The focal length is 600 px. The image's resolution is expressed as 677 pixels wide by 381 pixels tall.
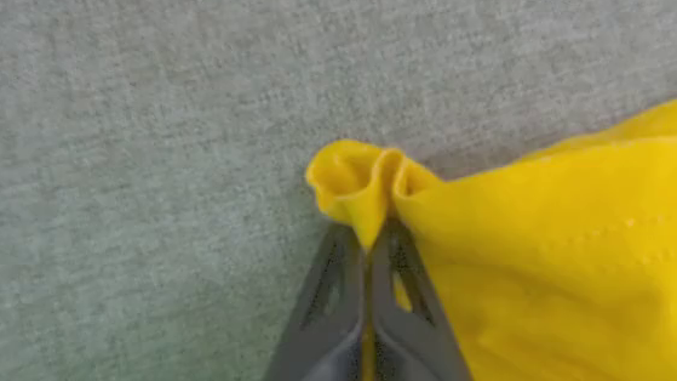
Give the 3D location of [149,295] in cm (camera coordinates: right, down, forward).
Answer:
(-3.0, 1.7, 9.5)

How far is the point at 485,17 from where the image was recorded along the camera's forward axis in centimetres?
10.1

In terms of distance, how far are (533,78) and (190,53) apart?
2.29 inches

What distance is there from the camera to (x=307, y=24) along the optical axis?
0.328 feet

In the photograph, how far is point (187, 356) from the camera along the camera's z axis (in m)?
0.095

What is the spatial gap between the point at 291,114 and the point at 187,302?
0.035m

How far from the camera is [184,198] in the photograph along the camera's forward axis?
0.317 ft

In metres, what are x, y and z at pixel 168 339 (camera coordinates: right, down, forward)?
(-0.027, 0.024, 0.095)

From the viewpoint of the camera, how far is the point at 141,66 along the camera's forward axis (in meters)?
0.098

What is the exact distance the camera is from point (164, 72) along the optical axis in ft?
0.323

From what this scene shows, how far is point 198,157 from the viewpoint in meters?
0.097

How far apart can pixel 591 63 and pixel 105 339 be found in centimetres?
9.3

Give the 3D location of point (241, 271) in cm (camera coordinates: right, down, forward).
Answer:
(-1.6, 1.3, 9.6)

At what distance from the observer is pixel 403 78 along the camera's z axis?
0.328ft

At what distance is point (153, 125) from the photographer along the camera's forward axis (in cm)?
9.7
